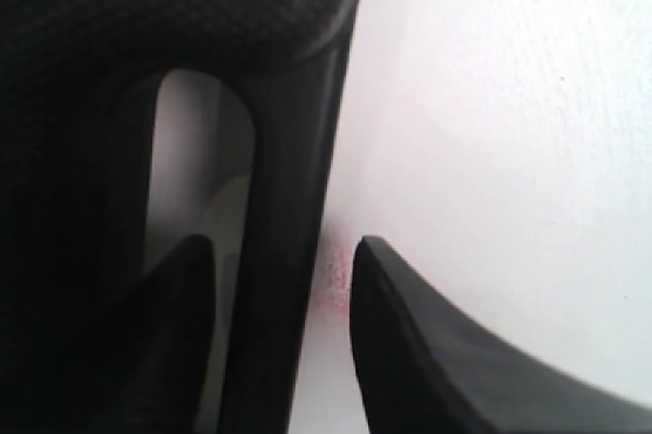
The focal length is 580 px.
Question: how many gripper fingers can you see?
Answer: two

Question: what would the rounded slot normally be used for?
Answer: a handhold for lifting or carrying

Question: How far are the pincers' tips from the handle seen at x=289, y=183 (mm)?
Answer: 35 mm

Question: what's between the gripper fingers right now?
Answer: a black bar or rim

